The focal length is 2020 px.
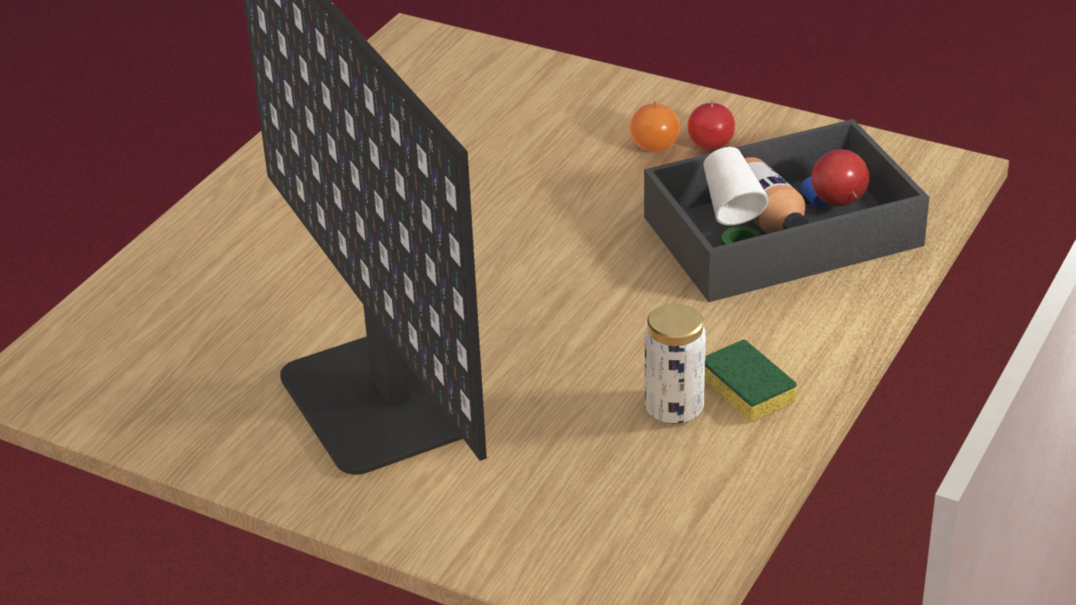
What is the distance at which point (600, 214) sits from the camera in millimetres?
2639

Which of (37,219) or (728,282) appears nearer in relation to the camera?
(728,282)

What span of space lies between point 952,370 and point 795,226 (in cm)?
109.5

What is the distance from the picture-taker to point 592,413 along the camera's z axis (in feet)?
7.609

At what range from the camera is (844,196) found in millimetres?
2553

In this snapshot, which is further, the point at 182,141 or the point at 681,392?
the point at 182,141

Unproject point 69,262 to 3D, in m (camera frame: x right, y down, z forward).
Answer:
(-0.890, -0.077, 3.842)

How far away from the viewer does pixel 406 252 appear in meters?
2.054

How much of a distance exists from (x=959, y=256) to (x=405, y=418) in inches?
68.85

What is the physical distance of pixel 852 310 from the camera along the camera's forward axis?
245.8 centimetres

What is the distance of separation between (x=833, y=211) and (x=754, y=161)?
12.4cm

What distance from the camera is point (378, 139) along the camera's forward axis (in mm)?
2025

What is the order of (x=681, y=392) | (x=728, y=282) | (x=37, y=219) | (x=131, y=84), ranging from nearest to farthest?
(x=681, y=392) < (x=728, y=282) < (x=37, y=219) < (x=131, y=84)

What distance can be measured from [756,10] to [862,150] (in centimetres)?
195.0

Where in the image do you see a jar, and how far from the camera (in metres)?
(675,363), 2.239 metres

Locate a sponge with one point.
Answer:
[748,380]

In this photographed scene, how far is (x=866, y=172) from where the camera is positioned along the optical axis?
255.9 centimetres

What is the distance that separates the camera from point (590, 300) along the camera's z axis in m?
2.491

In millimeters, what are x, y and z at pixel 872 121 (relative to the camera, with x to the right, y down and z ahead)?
(687, -372, 4150)
